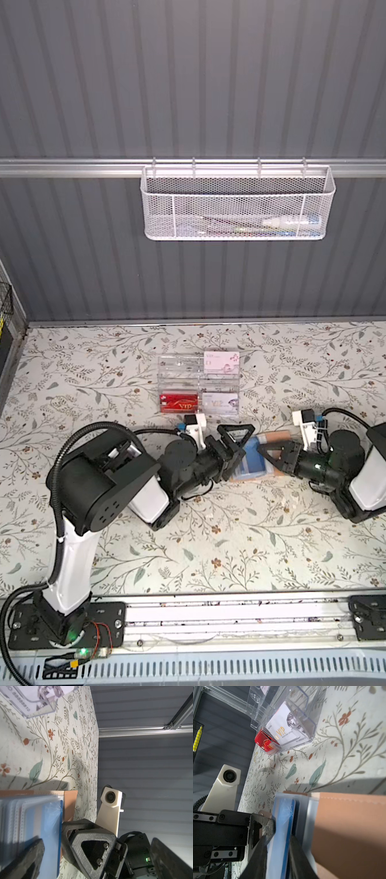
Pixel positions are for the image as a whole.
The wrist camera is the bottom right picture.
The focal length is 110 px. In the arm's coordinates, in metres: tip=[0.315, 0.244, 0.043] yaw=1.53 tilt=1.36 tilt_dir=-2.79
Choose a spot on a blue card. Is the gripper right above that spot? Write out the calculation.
Blue card: at (286, 817)
Going straight down, the gripper lands at: (288, 843)
Gap right in the picture ≈ 0.000 m
Gap up in the picture ≈ 0.022 m
Picture right, in the arm's axes = (cos(yaw), sin(yaw)) = (cos(1.53), sin(1.53)) = (0.041, 0.999)
Picture up, in the arm's axes = (-sin(yaw), cos(yaw)) = (-0.999, 0.041)
Move = gap right * picture right + gap up * picture up = 0.000 * (0.041, 0.999) + 0.022 * (-0.999, 0.041) = (-0.022, 0.001) m
Goal = tip + move = (0.315, 0.244) + (-0.022, 0.001) = (0.293, 0.245) m
Length of the move = sqrt((-0.022)^2 + 0.001^2) = 0.022 m
Lined up (within 0.02 m)? 0.022 >= 0.02, so no
